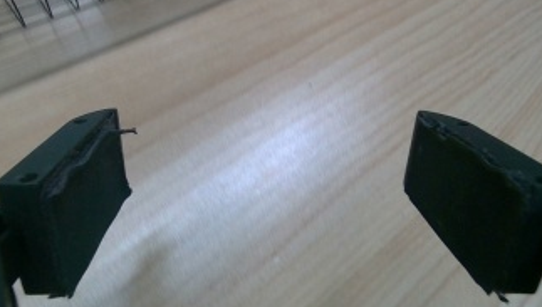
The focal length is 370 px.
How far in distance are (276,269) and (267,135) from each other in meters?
0.056

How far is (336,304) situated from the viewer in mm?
130

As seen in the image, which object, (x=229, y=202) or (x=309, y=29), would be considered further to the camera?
(x=309, y=29)

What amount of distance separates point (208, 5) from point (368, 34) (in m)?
0.089

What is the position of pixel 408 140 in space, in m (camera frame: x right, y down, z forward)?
(0.062, -0.006, 0.171)

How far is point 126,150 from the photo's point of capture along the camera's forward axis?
0.144 metres

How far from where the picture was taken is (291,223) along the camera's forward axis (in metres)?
0.141

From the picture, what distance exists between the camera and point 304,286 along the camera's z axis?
0.430 ft

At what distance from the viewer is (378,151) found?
164 millimetres

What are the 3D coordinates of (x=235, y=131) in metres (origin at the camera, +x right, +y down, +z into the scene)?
(-0.015, -0.010, 0.157)

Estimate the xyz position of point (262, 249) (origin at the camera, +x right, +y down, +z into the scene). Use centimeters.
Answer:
(-0.3, 3.5, 13.5)

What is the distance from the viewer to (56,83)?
153 mm

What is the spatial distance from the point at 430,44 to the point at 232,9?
0.112m

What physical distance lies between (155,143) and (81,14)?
0.286ft

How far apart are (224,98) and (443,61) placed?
0.123 meters

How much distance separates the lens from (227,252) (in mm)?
132

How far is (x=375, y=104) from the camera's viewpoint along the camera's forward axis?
178 mm

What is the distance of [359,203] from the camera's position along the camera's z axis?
0.151 meters

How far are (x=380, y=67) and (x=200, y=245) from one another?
12.7 centimetres

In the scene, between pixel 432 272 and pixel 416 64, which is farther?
pixel 416 64
